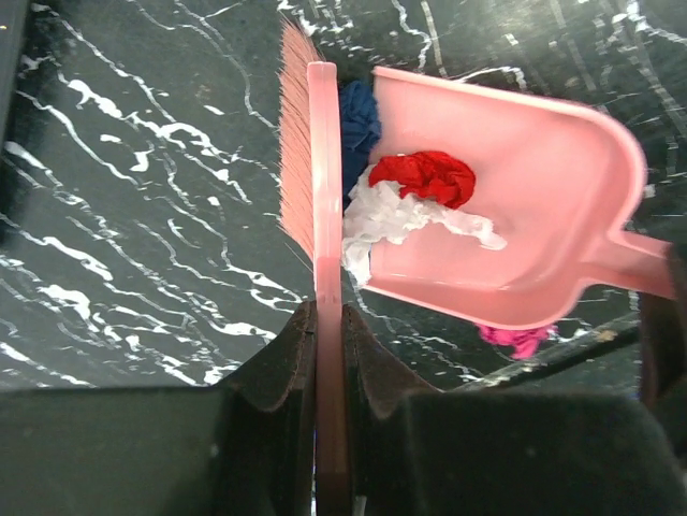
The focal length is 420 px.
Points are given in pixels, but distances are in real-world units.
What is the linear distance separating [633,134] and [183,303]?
31.4cm

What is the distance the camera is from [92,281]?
1.068 feet

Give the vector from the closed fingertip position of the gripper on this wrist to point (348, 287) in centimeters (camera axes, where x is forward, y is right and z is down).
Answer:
(15.3, 1.1, 0.0)

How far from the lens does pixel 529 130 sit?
8.19 inches

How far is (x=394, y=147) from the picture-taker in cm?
22.4

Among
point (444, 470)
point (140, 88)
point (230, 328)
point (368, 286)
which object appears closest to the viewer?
point (444, 470)

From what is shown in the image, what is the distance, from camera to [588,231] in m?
0.21

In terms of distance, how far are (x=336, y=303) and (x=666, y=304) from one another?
0.557ft

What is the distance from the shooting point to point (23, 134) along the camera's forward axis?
0.25 metres

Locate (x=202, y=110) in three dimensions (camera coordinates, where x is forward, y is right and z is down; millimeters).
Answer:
(229, -73, -82)

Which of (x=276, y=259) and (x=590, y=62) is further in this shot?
(x=276, y=259)

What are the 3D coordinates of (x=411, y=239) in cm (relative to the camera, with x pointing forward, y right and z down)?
(26.1, 4.7, -1.4)

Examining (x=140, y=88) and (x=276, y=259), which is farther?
(x=276, y=259)

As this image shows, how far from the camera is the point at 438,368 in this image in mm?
351

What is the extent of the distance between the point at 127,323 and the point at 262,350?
0.30m

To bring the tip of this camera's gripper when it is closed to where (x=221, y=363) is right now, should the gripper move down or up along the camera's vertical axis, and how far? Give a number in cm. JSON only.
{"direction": "down", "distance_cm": 7.4}

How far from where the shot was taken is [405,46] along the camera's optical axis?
19.8cm

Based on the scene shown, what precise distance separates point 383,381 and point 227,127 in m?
0.20

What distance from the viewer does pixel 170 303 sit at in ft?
1.09

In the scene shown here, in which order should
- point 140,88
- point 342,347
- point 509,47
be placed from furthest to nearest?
point 140,88 → point 509,47 → point 342,347

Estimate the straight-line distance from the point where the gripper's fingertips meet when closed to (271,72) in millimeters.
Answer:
134

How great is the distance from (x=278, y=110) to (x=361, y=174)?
2.21 inches

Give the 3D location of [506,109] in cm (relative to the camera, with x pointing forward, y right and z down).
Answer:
(20.4, 8.3, -7.4)

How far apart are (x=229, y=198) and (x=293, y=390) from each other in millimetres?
207

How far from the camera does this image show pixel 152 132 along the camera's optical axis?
0.788ft

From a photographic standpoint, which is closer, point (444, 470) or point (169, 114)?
point (444, 470)

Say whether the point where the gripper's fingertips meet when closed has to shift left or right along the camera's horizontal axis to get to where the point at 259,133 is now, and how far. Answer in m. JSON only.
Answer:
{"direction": "left", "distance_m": 0.041}
